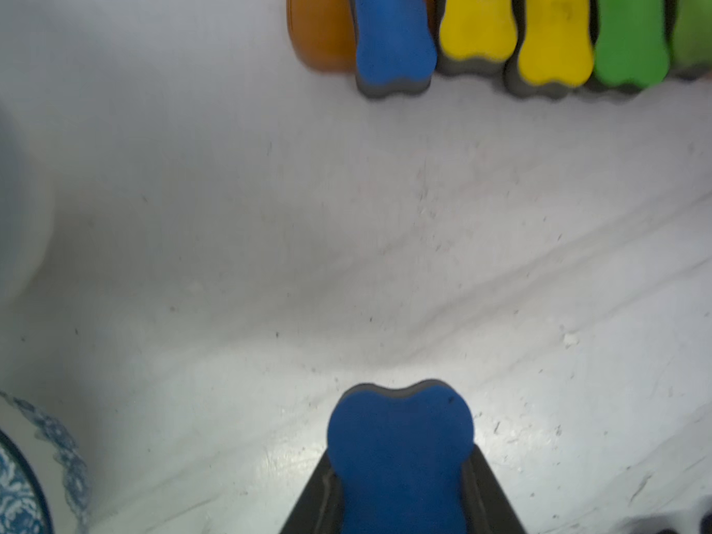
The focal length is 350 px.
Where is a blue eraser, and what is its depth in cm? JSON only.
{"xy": [399, 435], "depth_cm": 8.1}
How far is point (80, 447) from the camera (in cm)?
17.4
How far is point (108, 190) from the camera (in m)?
0.177
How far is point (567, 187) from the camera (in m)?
0.199
